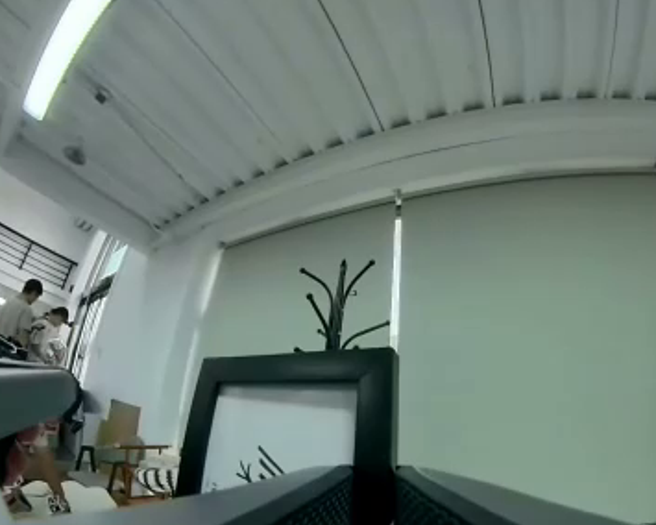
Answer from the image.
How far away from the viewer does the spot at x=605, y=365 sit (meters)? The camera is 0.777 m from the spot at x=605, y=365.
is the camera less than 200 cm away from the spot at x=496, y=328 yes
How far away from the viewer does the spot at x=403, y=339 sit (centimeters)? It's about 133.1 cm away.
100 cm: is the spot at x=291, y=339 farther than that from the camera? yes
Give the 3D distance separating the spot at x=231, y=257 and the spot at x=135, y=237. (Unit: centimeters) Approximately 143.7 cm.
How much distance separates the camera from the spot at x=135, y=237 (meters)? About 2.998 m.
